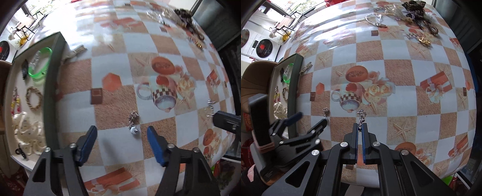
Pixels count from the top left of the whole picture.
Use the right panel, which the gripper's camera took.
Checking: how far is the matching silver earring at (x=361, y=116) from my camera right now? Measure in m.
0.131 meters
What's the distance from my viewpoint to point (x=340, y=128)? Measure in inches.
8.1 inches
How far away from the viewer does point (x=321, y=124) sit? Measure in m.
0.171 meters
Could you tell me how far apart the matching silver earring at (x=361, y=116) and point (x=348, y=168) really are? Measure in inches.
6.2 inches
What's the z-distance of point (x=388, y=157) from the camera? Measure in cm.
6.1 centimeters
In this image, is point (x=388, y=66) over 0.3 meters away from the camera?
no
